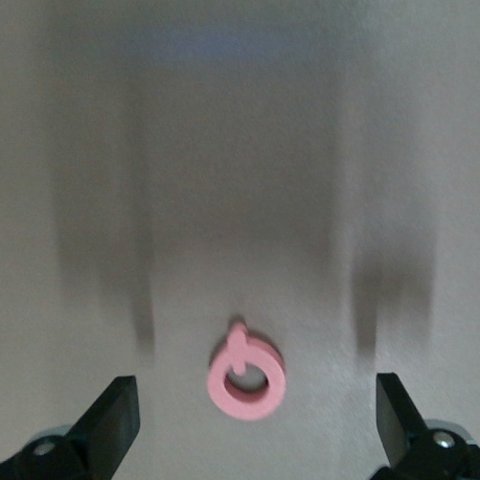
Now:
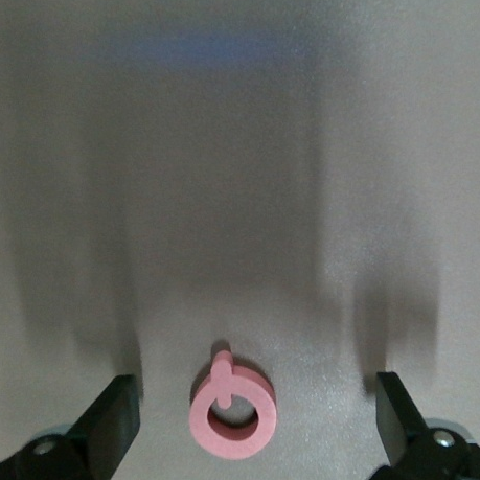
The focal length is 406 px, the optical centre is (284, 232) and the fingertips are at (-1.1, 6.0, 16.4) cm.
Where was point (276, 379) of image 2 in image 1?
[285, 351]
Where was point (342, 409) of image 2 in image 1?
[344, 380]
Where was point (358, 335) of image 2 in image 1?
[361, 315]
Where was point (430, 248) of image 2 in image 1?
[430, 237]
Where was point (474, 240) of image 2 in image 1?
[471, 230]
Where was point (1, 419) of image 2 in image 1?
[47, 375]
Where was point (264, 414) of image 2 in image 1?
[274, 382]
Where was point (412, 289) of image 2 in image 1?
[412, 274]
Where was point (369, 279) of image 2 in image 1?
[373, 264]
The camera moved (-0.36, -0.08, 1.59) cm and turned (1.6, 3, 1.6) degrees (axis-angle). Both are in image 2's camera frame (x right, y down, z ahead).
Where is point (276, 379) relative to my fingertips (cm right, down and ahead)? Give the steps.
Match in image 1: (285, 351)
Lens distortion: small
Corrected for the turn = (285, 351) rotated by (-1.6, -3, -1.6) degrees = (267, 364)
Parallax in y = 364 − 379 = -15 px
Pixels from centre = 364 − 232 = 132 px
Depth = (focal length × move down − pixels from centre × move ahead) / parallax = (406 × (-0.08) − 132 × 1.59) / (-15) = (-32.48 − 209.88) / (-15) = -242.36 / (-15) = 16.2 cm
Right of the camera = (x − centre x) × depth / focal length = (276 − 284) × 16.2 / 406 = -0.3 cm
Down from the camera = (y − centre y) × depth / focal length = (379 − 232) × 16.2 / 406 = 5.9 cm
From the fingertips = (right, down, depth) − fingertips = (-0.3, 5.9, 16.2) − (-1.1, 6.0, 16.4) = (0.8, -0.1, -0.2) cm
If I closed now, would that point be between the fingertips? yes
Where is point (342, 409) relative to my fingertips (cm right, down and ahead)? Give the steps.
Match in image 1: (344, 380)
Lens distortion: small
Corrected for the turn = (344, 380) rotated by (-1.6, -3, -1.6) degrees = (327, 390)
Parallax in y = 390 − 409 = -19 px
Pixels from centre = 390 − 232 = 158 px
Depth = (focal length × move down − pixels from centre × move ahead) / parallax = (406 × (-0.08) − 158 × 1.59) / (-19) = (-32.48 − 251.22) / (-19) = -283.7 / (-19) = 14.9 cm
Right of the camera = (x − centre x) × depth / focal length = (342 − 284) × 14.9 / 406 = 2.1 cm
Down from the camera = (y − centre y) × depth / focal length = (409 − 232) × 14.9 / 406 = 6.5 cm
From the fingertips = (right, down, depth) − fingertips = (2.1, 6.5, 14.9) − (-1.1, 6.0, 16.4) = (3.2, 0.5, -1.5) cm
If I closed now, would that point be between the fingertips? maybe
